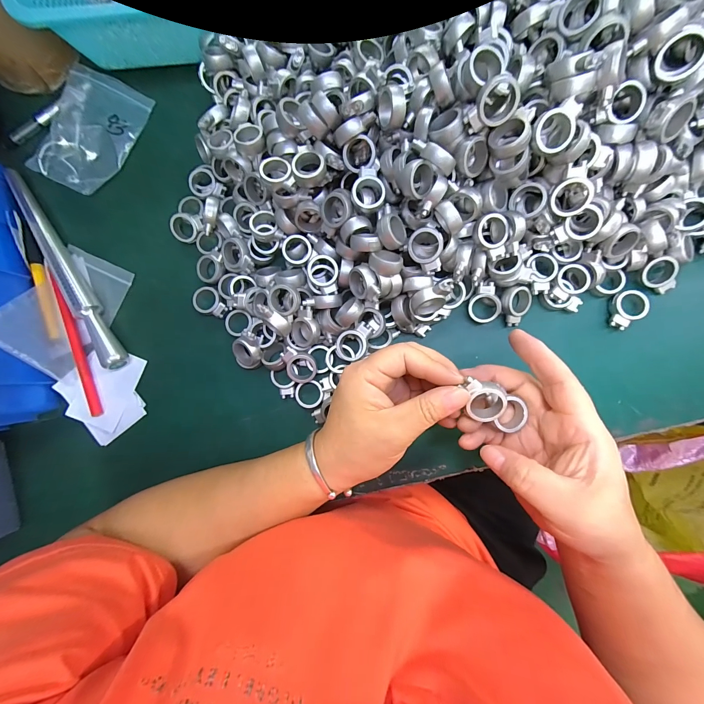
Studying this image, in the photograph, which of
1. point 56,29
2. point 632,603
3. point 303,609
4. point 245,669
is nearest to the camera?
point 245,669

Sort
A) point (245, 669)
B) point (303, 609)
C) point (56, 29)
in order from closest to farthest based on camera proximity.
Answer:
point (245, 669) → point (303, 609) → point (56, 29)

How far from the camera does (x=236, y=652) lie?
0.417 feet

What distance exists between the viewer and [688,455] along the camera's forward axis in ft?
1.242

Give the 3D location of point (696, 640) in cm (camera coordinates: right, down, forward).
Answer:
(21.7, 18.2, 19.1)

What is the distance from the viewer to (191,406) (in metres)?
0.289

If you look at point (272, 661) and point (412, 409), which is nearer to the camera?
point (272, 661)

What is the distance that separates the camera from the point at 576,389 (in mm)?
186

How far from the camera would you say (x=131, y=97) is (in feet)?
1.015

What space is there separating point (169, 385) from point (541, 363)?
31.6cm

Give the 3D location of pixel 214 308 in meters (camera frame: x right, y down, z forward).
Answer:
(-0.130, -0.041, 0.287)

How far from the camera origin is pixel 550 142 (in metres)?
0.216

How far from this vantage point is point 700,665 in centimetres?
18.7

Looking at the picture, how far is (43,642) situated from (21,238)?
0.344 meters

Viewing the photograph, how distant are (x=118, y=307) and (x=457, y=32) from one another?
1.261ft

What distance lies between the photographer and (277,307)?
0.865 feet

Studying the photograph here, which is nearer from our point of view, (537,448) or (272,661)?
(272,661)

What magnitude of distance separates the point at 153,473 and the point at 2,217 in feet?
0.951

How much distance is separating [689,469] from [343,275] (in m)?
0.728

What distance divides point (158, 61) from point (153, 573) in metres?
0.454

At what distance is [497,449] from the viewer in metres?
0.198

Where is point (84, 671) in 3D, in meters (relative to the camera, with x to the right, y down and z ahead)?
(-0.107, 0.128, 0.122)
